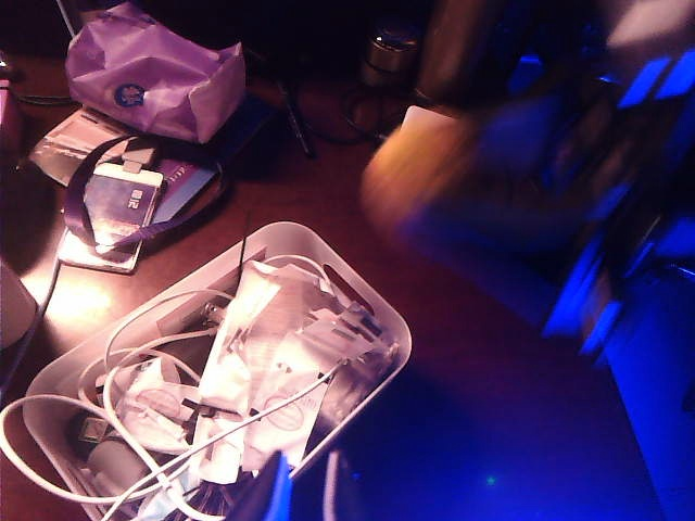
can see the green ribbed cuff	no
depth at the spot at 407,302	47 cm
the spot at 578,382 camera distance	46 cm
